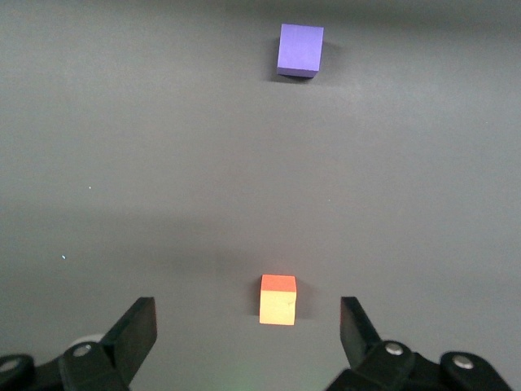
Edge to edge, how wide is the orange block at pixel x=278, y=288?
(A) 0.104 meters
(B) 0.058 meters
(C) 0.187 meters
(B)
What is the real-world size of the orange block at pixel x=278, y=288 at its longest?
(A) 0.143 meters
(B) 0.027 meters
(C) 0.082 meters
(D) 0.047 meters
(C)
